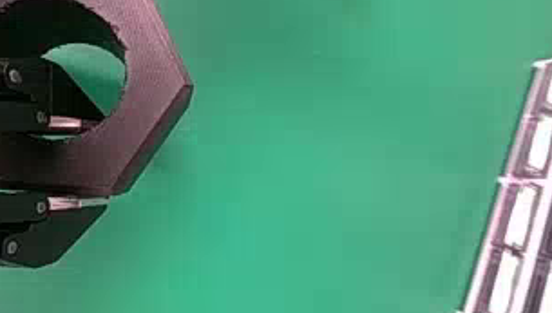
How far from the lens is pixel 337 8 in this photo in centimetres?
32.2

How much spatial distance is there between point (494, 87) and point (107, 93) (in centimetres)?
41.0

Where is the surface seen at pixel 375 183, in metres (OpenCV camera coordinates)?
(0.088, 0.024, 0.349)

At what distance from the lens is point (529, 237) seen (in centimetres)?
39.8

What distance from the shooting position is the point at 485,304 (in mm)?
397

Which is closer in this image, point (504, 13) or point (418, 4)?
point (418, 4)

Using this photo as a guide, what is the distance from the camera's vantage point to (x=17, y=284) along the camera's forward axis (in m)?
0.205

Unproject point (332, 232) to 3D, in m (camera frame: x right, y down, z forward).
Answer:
(0.046, 0.063, 0.323)

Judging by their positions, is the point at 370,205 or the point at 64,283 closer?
the point at 64,283

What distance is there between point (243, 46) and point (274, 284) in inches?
6.99

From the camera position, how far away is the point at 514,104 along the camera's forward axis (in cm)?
46.9

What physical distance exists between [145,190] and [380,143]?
20.9 cm

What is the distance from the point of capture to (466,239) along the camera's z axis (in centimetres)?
42.3

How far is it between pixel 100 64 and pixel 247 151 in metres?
0.110

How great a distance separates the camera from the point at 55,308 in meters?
0.215

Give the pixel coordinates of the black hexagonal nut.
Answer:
(156, 69)

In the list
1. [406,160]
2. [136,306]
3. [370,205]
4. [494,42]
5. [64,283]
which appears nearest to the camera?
[64,283]

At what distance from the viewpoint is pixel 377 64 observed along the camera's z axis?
347 millimetres
